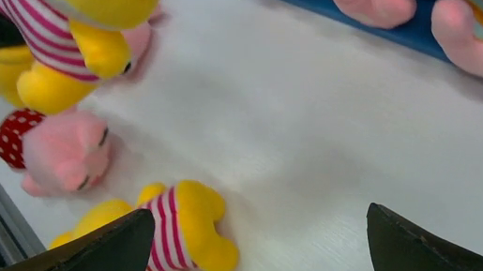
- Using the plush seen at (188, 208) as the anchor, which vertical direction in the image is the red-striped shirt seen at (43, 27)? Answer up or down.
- Up.
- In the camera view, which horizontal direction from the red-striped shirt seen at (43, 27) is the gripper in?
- Right.
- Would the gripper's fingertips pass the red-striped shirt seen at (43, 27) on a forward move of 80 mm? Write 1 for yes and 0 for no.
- 0
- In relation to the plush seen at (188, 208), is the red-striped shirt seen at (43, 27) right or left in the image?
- Left.
